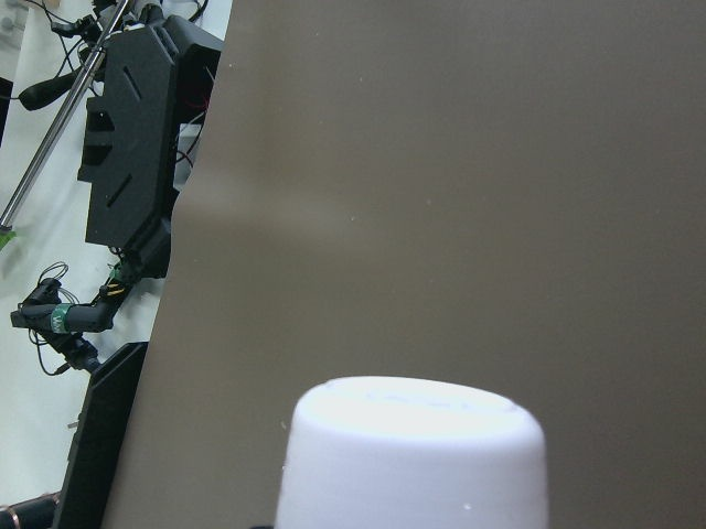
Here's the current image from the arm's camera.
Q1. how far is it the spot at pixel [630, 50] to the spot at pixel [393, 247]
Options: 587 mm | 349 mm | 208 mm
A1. 208 mm

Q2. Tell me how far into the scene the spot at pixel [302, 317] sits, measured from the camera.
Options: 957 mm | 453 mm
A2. 453 mm

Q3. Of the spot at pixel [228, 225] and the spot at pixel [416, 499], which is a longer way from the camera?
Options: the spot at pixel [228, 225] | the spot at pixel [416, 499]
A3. the spot at pixel [228, 225]

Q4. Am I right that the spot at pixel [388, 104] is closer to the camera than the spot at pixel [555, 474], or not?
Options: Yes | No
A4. No

